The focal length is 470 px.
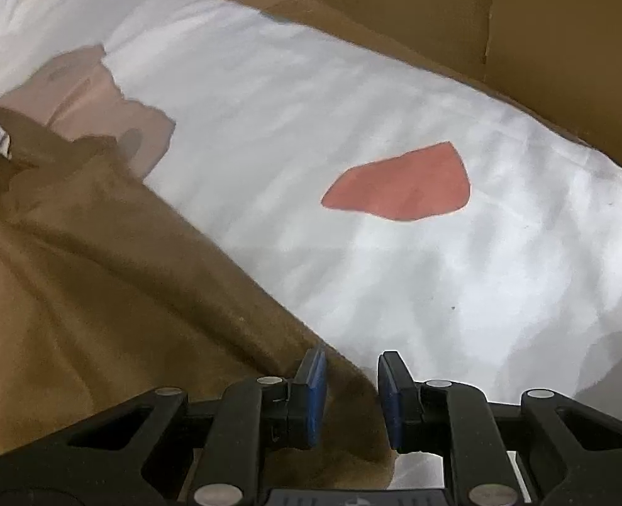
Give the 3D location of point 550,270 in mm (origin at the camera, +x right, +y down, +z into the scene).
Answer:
(112, 9, 198)

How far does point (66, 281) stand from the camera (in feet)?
0.642

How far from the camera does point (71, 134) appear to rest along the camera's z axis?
270 mm

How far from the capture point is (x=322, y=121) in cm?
27.0

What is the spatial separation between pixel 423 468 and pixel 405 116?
0.204 metres

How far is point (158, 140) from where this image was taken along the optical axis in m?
0.264

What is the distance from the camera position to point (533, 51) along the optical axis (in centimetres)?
26.1

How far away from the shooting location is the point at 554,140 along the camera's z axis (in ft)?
0.809

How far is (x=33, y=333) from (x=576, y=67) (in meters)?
0.335

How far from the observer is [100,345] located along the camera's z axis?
0.180 meters

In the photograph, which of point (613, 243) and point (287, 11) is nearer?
point (613, 243)

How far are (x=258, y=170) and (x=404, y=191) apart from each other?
0.078 m

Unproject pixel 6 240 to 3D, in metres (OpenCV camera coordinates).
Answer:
(-0.162, -0.006, 0.209)

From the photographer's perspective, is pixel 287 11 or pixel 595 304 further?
pixel 287 11

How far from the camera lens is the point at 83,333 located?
0.597 feet

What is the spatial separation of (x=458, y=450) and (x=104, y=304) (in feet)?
0.553

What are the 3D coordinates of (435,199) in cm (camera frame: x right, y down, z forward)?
(6.3, -2.7, 23.0)

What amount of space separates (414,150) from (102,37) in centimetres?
28.9

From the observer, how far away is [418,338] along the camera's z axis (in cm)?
18.6

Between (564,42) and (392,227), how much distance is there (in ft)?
0.546

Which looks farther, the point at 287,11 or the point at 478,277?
the point at 287,11

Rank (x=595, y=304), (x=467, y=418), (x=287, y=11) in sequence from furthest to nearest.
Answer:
(x=287, y=11) > (x=595, y=304) > (x=467, y=418)

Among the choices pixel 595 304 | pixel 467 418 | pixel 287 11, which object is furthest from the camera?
pixel 287 11
